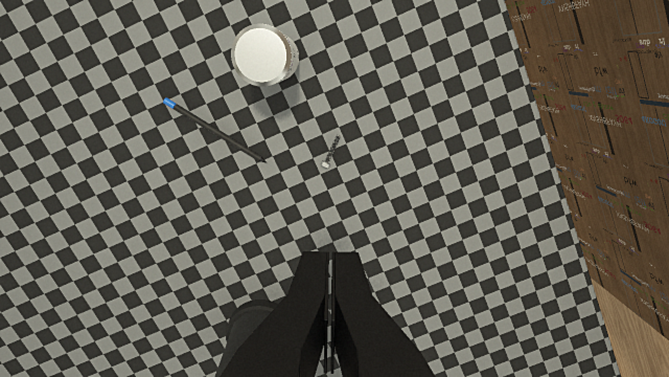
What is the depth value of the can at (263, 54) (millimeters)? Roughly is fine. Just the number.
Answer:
395
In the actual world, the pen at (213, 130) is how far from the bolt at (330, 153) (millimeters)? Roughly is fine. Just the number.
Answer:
141
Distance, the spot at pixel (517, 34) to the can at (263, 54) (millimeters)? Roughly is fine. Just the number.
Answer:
918
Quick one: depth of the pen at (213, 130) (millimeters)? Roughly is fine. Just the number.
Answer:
538
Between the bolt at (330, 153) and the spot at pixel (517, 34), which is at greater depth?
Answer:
spot at pixel (517, 34)
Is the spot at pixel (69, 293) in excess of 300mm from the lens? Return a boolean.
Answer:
True
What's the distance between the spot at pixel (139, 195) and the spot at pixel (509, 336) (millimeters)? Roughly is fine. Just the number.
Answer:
527
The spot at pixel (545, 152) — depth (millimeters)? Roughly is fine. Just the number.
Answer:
561
